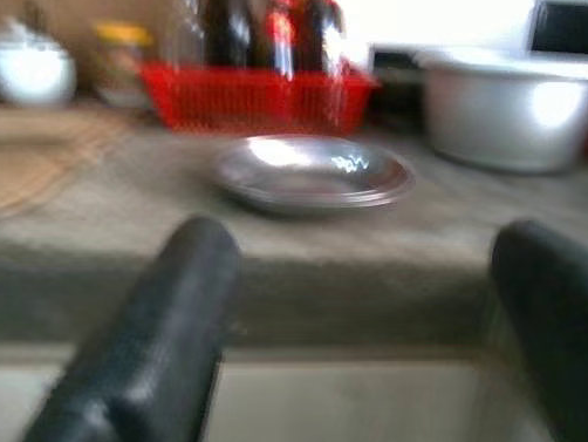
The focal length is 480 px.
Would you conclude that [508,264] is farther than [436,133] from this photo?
No

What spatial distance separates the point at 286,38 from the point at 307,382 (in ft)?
1.462

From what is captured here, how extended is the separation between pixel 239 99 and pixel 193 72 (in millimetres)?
66

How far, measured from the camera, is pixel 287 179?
1.550 feet

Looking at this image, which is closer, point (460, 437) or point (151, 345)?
point (151, 345)

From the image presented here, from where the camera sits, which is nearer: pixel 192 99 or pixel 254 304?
pixel 254 304

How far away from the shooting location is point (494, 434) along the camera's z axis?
1.297 ft

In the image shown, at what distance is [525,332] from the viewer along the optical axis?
0.086m

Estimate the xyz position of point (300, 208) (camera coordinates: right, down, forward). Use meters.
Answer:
(0.005, -0.010, 0.373)

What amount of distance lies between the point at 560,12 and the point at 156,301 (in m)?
0.959

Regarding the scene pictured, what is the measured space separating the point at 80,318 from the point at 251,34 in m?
0.450

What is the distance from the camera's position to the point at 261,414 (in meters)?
0.391

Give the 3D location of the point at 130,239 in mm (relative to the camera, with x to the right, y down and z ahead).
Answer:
(-117, 13, 353)

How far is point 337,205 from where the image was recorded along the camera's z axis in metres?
0.366

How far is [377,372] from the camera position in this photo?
1.235ft

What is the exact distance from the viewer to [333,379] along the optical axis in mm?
378

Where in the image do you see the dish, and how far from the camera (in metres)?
(312,172), 0.494 metres

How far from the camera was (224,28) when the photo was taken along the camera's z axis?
2.090ft
